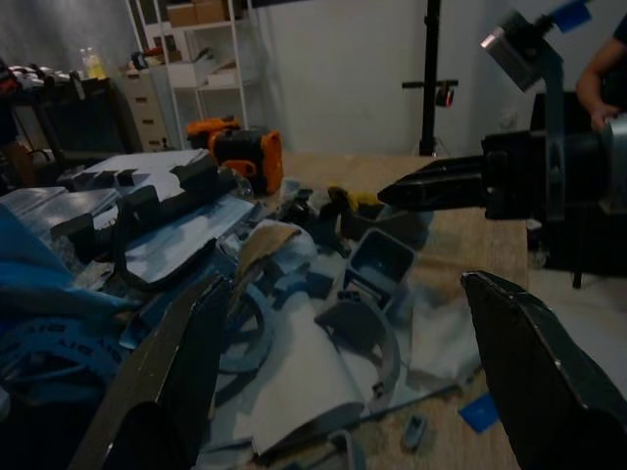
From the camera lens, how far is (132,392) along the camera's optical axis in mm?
69

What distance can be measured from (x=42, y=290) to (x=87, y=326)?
0.227 feet

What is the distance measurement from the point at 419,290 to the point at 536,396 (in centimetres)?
25.8

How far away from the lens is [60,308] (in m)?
0.227

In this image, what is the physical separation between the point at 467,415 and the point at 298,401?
0.327 feet

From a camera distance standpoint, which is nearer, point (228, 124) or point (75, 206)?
point (75, 206)

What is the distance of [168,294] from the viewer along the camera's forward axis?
0.889 feet

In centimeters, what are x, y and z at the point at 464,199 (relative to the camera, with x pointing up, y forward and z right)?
(2.3, 27.4, 10.2)

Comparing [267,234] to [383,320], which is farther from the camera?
[267,234]

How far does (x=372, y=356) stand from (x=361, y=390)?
0.027 metres

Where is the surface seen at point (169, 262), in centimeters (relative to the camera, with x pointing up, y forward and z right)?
(-2.2, 29.1, -10.7)

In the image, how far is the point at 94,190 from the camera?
1.669 ft

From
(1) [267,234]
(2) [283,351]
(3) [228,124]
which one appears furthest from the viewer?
(3) [228,124]

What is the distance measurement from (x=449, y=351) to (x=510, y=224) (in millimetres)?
216

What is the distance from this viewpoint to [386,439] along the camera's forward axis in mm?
225

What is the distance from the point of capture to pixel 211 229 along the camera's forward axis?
315mm

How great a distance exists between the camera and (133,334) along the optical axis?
10.57 inches

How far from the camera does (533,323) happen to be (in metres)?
0.077

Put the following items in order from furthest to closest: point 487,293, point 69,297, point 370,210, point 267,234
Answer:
1. point 370,210
2. point 267,234
3. point 69,297
4. point 487,293

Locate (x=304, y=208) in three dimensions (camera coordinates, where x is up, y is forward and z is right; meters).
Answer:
(0.024, 0.375, -0.011)

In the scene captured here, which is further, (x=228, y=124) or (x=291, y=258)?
(x=228, y=124)

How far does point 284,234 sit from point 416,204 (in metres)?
0.111

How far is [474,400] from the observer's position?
9.46 inches
